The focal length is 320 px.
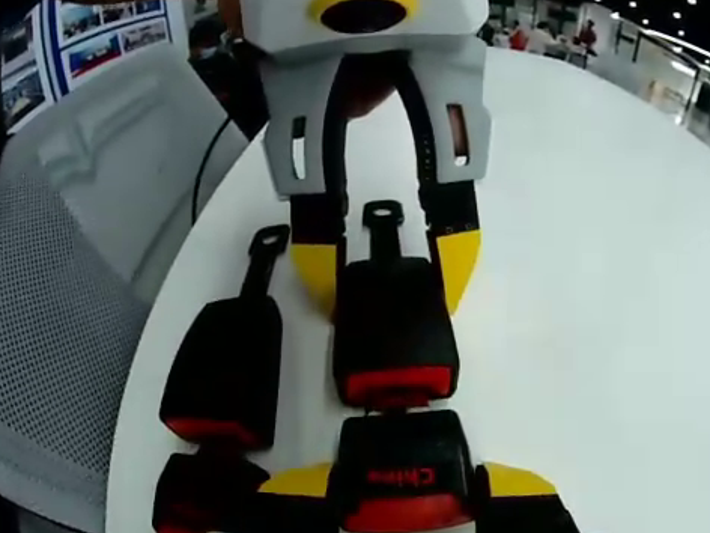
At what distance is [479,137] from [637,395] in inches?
6.38

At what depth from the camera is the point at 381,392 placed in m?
0.13

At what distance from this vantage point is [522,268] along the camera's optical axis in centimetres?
18.8

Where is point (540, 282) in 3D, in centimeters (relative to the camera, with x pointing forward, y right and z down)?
(17.9, 11.7, 0.7)

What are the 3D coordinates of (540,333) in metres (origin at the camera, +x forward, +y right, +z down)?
(0.153, 0.103, 0.035)

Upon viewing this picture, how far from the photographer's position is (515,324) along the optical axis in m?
0.16

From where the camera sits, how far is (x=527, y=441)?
114mm

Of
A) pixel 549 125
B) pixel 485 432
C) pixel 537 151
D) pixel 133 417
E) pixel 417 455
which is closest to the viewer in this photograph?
pixel 417 455

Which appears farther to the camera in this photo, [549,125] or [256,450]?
[549,125]

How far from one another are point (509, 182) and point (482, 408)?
214mm

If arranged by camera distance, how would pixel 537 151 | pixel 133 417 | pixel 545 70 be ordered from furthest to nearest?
1. pixel 545 70
2. pixel 537 151
3. pixel 133 417

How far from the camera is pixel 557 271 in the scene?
7.21 inches

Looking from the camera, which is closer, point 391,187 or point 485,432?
point 485,432

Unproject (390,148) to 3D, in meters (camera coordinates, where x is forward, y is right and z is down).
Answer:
(0.330, 0.035, -0.129)

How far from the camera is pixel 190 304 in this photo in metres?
0.20

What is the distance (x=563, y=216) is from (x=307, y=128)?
217mm

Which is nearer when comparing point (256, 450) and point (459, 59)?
point (459, 59)

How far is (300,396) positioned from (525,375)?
0.378 feet

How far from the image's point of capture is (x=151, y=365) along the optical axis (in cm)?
17.1

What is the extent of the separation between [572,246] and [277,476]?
0.24 metres

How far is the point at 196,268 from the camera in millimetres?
229

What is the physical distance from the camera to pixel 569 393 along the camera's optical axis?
0.12 meters

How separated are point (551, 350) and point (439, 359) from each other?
7.6 centimetres
